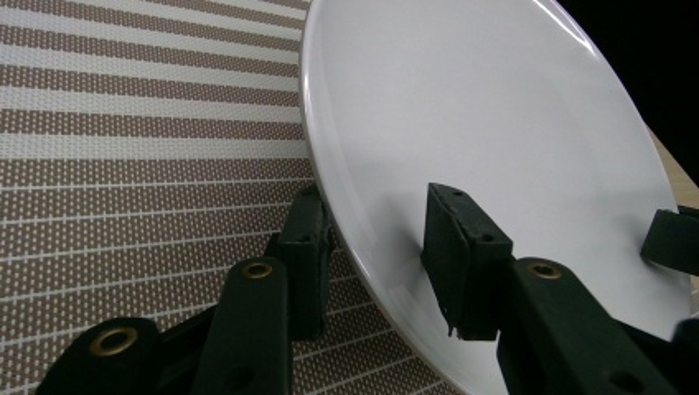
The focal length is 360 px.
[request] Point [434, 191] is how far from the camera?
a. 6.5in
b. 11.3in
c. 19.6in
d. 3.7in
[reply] d. 3.7in
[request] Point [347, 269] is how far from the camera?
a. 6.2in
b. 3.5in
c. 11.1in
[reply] a. 6.2in
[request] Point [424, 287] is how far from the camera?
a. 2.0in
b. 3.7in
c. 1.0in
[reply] b. 3.7in
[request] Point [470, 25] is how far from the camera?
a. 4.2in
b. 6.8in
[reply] b. 6.8in
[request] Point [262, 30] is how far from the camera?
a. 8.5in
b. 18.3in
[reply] a. 8.5in
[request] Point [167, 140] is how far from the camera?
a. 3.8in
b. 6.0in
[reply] b. 6.0in
